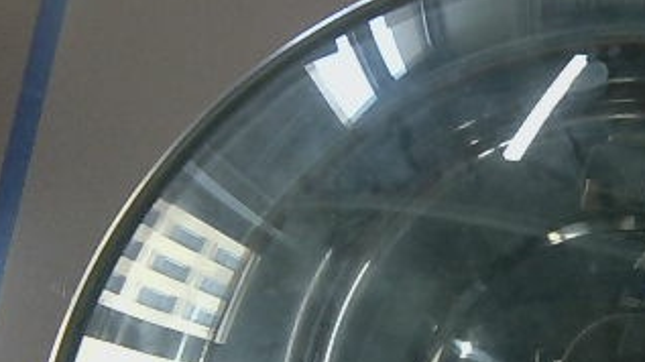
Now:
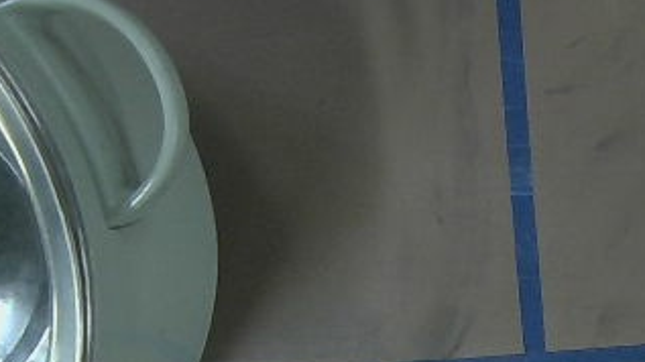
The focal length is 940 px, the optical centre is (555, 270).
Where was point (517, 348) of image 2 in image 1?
out of view
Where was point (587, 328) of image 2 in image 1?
out of view
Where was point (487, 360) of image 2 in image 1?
out of view
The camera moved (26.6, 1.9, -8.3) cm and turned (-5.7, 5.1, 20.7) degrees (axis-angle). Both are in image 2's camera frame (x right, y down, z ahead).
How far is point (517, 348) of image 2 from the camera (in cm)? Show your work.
Same point in image 1: out of view, so can't triangulate
Depth by eye ≈ 42.1 cm
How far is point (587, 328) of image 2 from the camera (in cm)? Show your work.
Same point in image 1: out of view, so can't triangulate
Depth by eye ≈ 42.1 cm
